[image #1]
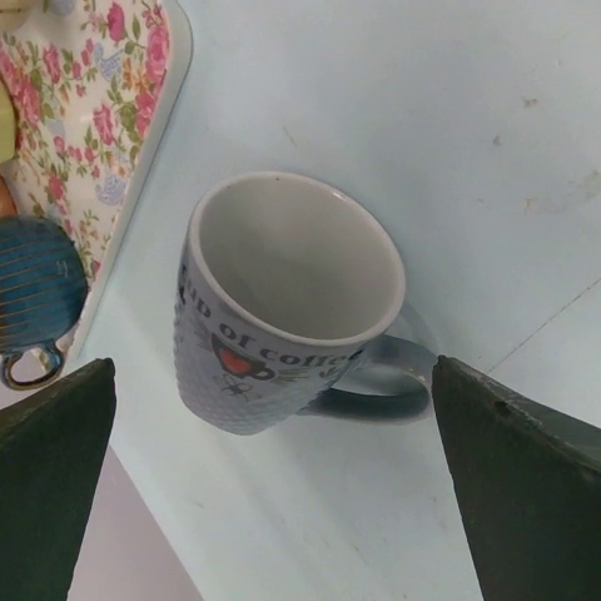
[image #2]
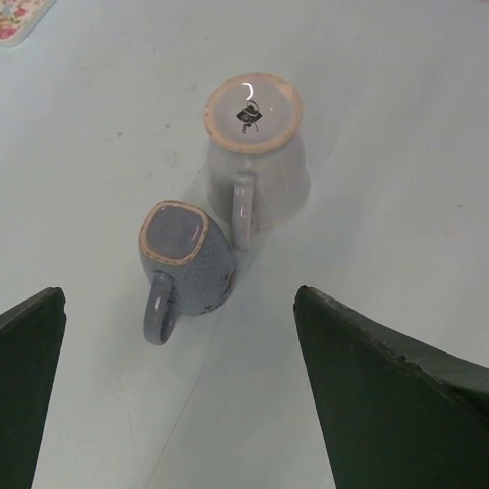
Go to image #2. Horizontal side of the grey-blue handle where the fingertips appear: right
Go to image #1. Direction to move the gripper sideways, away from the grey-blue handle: left.
